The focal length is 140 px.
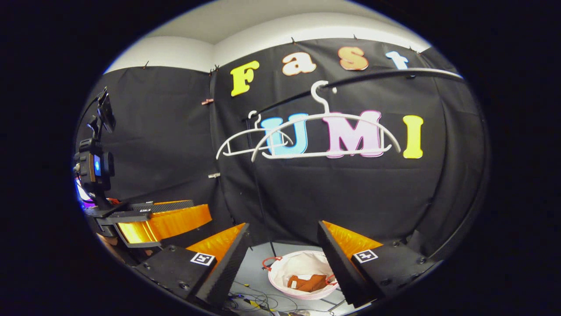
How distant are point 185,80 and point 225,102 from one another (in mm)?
482

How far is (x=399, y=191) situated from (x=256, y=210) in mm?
1110

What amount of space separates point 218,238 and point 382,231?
1.12m

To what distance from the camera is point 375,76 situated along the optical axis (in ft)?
0.52

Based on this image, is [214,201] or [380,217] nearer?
[380,217]

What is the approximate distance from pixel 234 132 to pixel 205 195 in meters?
0.63

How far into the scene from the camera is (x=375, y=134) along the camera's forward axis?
63.7 centimetres

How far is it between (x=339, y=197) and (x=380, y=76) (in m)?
0.81

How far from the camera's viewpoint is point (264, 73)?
0.79 m

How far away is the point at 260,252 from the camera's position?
101.9 centimetres

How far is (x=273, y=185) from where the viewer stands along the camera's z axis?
980 mm

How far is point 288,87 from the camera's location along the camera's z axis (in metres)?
0.77

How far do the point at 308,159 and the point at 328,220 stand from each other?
1.676 feet

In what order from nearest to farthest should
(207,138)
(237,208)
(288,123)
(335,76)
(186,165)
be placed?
1. (288,123)
2. (335,76)
3. (186,165)
4. (207,138)
5. (237,208)

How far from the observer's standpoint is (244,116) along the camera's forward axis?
0.94 m

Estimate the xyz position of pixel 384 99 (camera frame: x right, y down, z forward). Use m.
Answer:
(0.587, -0.402, 0.562)

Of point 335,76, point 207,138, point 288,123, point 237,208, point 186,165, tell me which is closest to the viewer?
point 288,123

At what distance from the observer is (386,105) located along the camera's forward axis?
22.37 inches

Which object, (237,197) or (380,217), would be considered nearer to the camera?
(380,217)

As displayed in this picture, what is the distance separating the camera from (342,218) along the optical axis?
0.82 m

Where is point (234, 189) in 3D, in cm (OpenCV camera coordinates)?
(-38.9, 26.2, 110.3)

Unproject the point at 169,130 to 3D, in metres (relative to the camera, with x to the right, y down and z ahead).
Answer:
(-0.822, -0.258, 0.760)

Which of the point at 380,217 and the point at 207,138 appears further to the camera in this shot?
the point at 207,138
